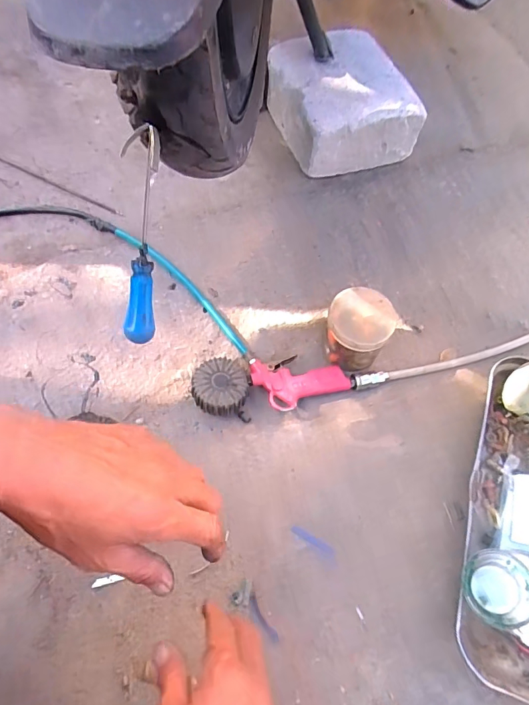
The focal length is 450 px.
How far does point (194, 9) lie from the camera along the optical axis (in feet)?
0.711

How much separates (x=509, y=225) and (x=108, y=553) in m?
0.750

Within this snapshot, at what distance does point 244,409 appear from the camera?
0.566 metres

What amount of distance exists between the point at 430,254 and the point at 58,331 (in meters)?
0.552

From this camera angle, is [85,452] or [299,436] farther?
[299,436]

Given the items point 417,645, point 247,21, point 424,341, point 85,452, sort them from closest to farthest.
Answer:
point 85,452, point 247,21, point 417,645, point 424,341

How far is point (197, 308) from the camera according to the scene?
62.6 centimetres

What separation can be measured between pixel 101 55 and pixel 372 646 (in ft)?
1.770

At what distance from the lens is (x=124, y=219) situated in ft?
2.235

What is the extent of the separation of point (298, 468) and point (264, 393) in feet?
0.334

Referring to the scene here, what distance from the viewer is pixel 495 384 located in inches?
21.91

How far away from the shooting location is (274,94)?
0.762 metres

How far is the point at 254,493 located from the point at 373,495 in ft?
0.459

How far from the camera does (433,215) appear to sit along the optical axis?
2.371 feet

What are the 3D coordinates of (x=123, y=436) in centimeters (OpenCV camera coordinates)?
(-9.5, 5.7, 30.2)

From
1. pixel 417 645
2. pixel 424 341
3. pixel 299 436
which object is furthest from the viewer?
pixel 424 341

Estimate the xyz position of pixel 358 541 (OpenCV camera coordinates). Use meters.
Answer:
(0.105, 0.212, 0.503)

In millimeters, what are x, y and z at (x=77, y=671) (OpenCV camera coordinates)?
(-184, 313, 440)

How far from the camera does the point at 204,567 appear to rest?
490mm

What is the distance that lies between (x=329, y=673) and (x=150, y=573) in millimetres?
273

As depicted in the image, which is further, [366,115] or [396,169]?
[396,169]

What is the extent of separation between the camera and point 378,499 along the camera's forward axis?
20.65 inches

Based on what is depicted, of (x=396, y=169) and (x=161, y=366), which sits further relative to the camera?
(x=396, y=169)
